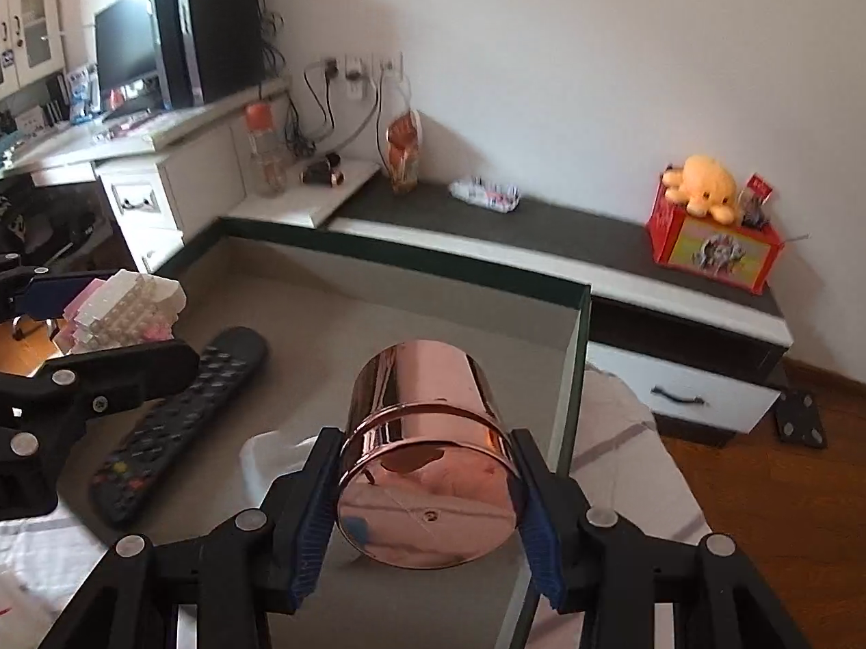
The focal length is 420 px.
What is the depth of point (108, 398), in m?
0.091
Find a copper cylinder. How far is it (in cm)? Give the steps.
Pixel: (431, 491)
Edge pixels: (343, 454), (511, 454)
Span in pixels = 511 - 343 = 168 px
True span ≈ 3.9 cm
Depth = focal length × true span / span in pixels = 420 × 3.9 / 168 = 9.8 cm
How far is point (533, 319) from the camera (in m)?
0.260
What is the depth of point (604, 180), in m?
1.016
